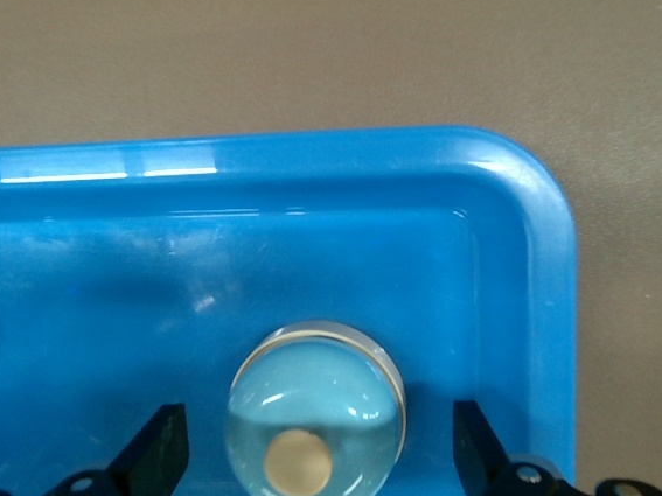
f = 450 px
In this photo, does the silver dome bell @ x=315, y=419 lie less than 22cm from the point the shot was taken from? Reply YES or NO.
YES
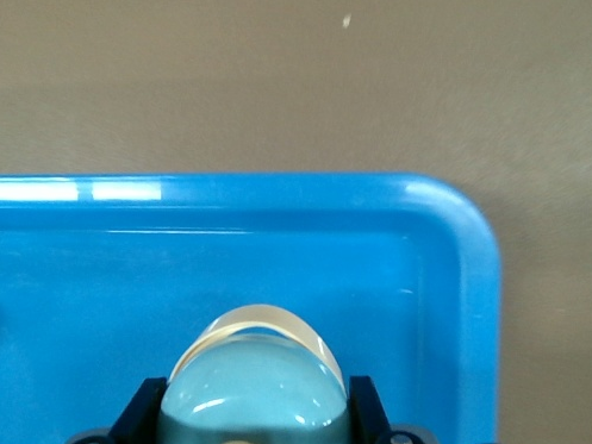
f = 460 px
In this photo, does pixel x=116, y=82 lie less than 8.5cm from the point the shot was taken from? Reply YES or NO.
NO
